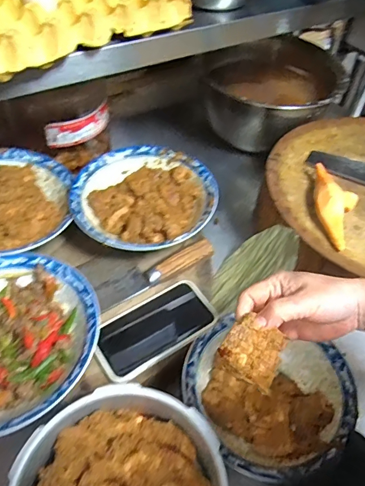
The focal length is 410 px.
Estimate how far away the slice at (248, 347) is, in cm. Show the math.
Opposite edges: (272, 328), (240, 380)
True size across the view: about 5.6 cm
Size in the image = sqrt((272 - 240)^2 + (380 - 328)^2) = 61 px
Distance = focal length * true size / size in the image = 410 * 5.6 / 61 = 37.6 cm
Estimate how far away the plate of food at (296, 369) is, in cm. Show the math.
Opposite edges: (181, 396), (357, 396)
True size across the view: about 22.3 cm
Size in the image = 357 - 181 = 176 px
Distance = focal length * true size / size in the image = 410 * 22.3 / 176 = 51.9 cm
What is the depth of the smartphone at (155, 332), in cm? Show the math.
Opposite edges: (100, 367), (204, 297)
True size across the view: about 16.1 cm
Size in the image = sqrt((204 - 100)^2 + (367 - 297)^2) = 125 px
Distance = focal length * true size / size in the image = 410 * 16.1 / 125 = 52.8 cm
